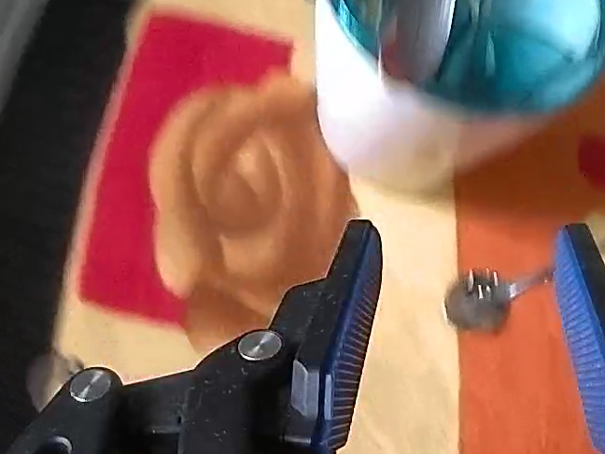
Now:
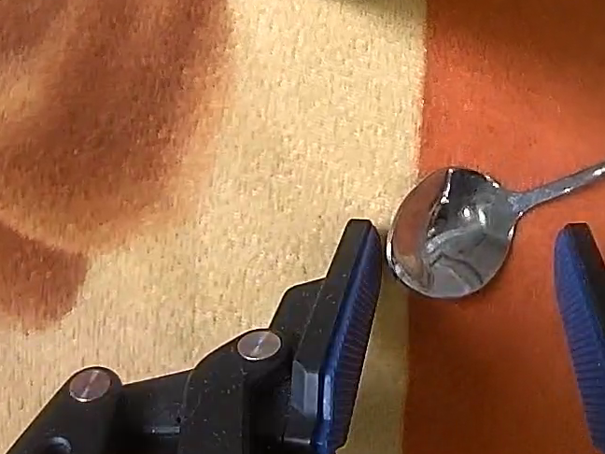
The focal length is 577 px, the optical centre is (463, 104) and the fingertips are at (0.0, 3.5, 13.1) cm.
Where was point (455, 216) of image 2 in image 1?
[477, 294]
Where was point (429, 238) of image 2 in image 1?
[463, 303]
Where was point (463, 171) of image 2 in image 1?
[479, 271]
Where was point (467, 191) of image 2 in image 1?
[483, 282]
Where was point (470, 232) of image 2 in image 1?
[487, 301]
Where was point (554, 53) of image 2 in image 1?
[529, 209]
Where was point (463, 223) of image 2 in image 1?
[482, 298]
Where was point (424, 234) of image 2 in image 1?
[460, 301]
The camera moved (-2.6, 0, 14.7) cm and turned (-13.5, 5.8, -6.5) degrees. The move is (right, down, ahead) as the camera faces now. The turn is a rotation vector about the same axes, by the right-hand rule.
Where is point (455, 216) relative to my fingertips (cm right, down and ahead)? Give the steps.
In image 1: (477, 294)
Lens distortion: too large to triangulate
Depth by eye ≈ 13.1 cm
Right of the camera = (x − centre x) × depth ÷ focal length = (455 − 463) × 13.1 ÷ 577 = -0.2 cm
Down from the camera = (y − centre y) × depth ÷ focal length = (216 − 104) × 13.1 ÷ 577 = 2.5 cm
Offset = (right, down, depth) − fingertips = (-0.2, 2.5, 13.1) − (0.0, 3.5, 13.1) = (-0.2, -1.0, 0.0) cm
If I closed now, would that point be between the fingertips? yes
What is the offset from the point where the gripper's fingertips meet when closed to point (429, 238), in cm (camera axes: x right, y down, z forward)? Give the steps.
In image 1: (463, 303)
Lens distortion: too large to triangulate
Depth by eye ≈ 12.7 cm
Right of the camera = (x − centre x) × depth ÷ focal length = (429 − 463) × 12.7 ÷ 577 = -0.7 cm
Down from the camera = (y − centre y) × depth ÷ focal length = (238 − 104) × 12.7 ÷ 577 = 2.9 cm
Offset = (right, down, depth) − fingertips = (-0.7, 2.9, 12.7) − (0.0, 3.5, 13.1) = (-0.7, -0.6, -0.4) cm
If I closed now, would that point be between the fingertips? yes
